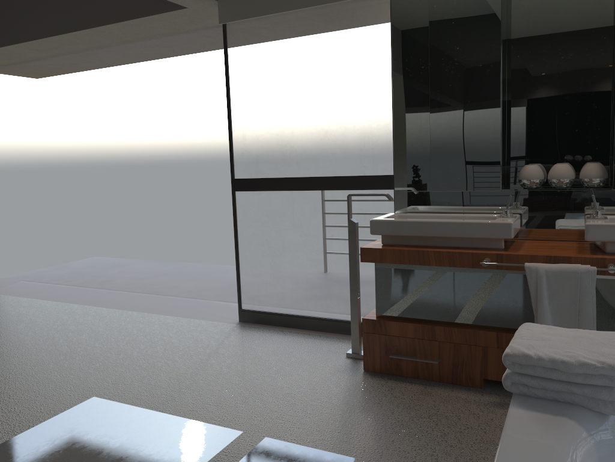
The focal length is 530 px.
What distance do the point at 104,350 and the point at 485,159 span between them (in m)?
2.69

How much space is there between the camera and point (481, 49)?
2.94 m

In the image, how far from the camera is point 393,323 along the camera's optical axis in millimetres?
2899

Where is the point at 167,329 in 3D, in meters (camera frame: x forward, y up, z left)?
(3.93, -0.76, 1.04)

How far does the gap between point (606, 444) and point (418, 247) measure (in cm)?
157

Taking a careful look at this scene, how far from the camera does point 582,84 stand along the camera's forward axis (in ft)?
9.66

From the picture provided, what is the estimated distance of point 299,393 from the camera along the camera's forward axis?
2.75 meters

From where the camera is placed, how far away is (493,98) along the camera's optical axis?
2.94m

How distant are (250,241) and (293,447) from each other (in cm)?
454

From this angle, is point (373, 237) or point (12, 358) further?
point (373, 237)

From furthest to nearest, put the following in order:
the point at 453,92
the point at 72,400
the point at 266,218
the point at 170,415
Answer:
the point at 266,218, the point at 453,92, the point at 72,400, the point at 170,415

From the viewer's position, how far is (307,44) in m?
6.28

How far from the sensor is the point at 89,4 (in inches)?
167

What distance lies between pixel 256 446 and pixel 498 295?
54.2 inches

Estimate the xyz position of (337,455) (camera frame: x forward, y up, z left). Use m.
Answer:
(2.16, -0.93, -0.12)

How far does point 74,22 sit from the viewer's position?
171 inches

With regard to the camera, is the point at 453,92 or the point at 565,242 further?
the point at 453,92

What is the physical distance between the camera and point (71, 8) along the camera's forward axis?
171 inches

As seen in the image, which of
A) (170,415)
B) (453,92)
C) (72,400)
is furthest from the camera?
(453,92)

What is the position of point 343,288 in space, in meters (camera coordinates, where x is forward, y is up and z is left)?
(9.25, -1.09, -0.62)

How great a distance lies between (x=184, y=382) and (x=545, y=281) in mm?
1944

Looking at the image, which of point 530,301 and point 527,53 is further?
point 527,53

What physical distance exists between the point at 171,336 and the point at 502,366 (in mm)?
2229
